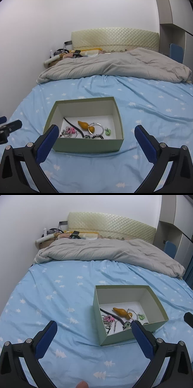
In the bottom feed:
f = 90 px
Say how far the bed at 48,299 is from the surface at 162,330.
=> around 0.545 m
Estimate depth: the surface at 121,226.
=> around 1.348 m
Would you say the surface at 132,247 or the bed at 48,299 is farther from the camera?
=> the surface at 132,247
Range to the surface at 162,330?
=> around 0.309 m
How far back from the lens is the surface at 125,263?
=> around 0.715 m
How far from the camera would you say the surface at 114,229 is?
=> around 1.405 m
